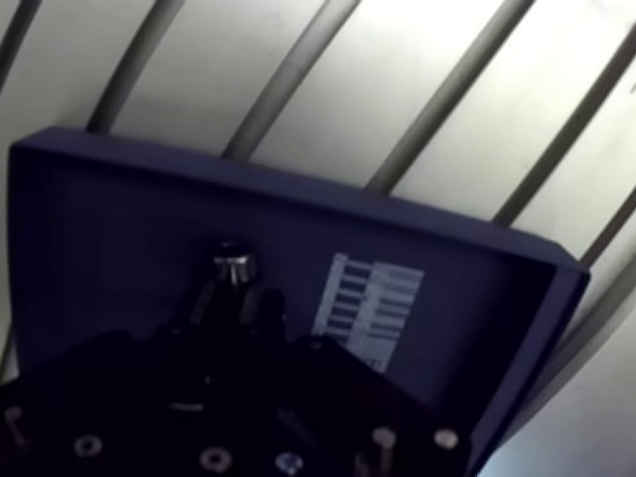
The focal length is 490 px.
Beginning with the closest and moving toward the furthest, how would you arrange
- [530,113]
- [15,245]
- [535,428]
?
[15,245], [530,113], [535,428]

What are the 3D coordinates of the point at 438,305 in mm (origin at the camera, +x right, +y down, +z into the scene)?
(48, 27, 191)

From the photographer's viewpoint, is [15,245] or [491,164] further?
[491,164]

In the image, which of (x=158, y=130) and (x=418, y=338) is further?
(x=418, y=338)

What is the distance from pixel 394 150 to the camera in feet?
0.574

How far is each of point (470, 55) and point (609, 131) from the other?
0.069 meters

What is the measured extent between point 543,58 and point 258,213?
12.2 cm

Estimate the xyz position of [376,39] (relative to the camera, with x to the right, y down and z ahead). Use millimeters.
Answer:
(20, -68, 156)

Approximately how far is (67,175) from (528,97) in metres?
0.174

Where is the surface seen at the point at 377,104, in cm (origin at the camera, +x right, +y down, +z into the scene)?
(2.1, -4.7, 16.5)

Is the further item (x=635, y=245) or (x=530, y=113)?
(x=635, y=245)

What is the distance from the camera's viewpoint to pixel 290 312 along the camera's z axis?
0.189 meters

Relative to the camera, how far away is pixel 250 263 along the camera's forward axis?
17.1 centimetres

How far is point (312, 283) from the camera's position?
0.184 m

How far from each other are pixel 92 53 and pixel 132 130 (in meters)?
0.033

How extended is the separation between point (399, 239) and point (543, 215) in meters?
0.064

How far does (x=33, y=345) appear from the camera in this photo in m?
0.171

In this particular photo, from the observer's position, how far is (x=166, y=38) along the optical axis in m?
0.152

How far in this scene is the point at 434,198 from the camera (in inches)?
7.08

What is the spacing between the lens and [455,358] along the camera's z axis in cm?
20.2

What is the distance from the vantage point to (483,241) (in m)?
0.157

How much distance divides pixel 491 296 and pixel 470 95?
81 mm

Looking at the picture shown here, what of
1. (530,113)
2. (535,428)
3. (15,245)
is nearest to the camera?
(15,245)
